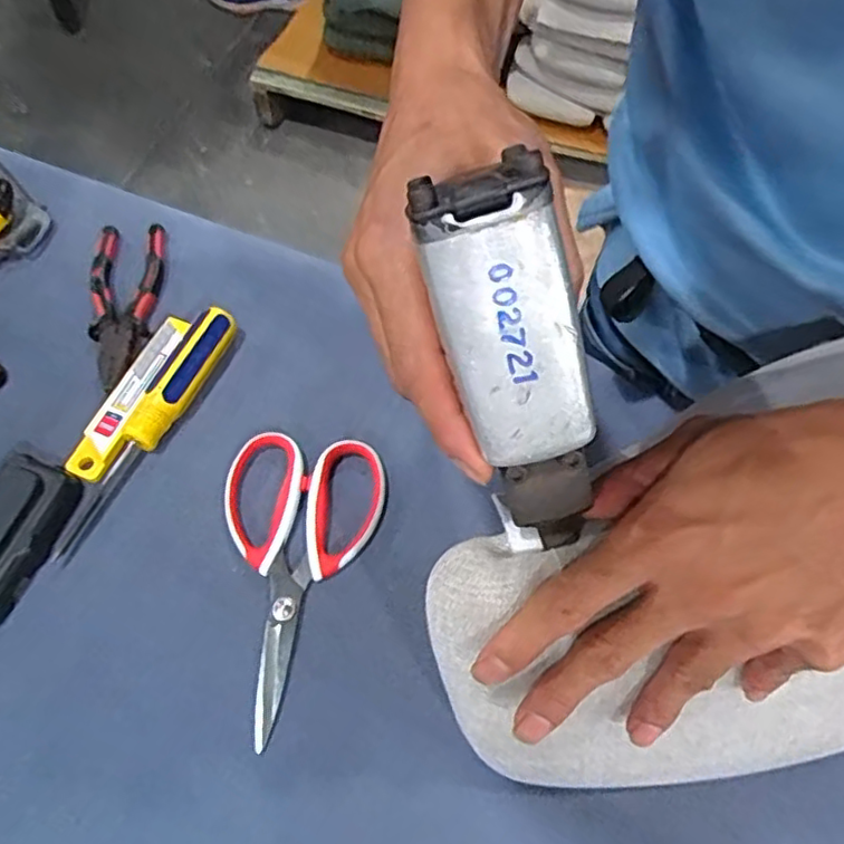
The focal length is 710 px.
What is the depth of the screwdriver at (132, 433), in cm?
47.5
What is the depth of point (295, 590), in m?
0.429
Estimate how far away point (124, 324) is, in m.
0.525
